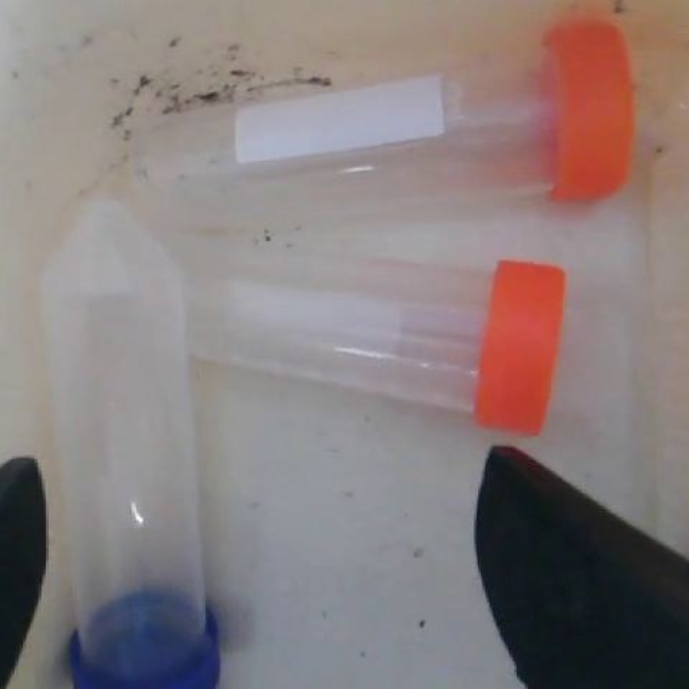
Input: Relative to the gripper's current aim, how far over and up or down is the blue cap located at (147, 661)? Round it.
Output: 3 centimetres to the left, 6 centimetres down
Input: Is the blue cap located at (147, 661) still farther away than 5 centimetres along the line the tool tip is pointing? True or false?
Output: false
